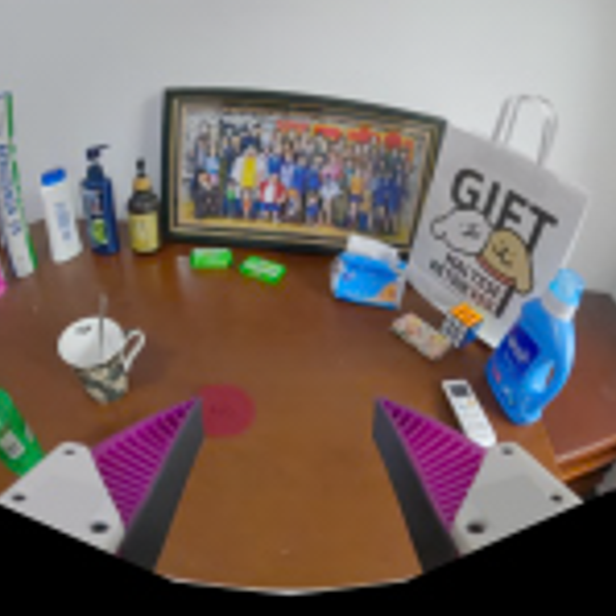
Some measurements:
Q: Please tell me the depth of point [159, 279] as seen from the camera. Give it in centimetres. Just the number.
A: 68.1
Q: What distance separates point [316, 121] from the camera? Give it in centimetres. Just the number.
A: 68.5
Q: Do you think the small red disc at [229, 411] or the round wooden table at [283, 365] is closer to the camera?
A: small red disc
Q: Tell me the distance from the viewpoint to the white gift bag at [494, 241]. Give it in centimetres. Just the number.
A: 57.9
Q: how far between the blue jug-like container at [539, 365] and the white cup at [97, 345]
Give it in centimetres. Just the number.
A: 64.9
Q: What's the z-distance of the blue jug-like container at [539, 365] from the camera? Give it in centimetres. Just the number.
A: 46.2
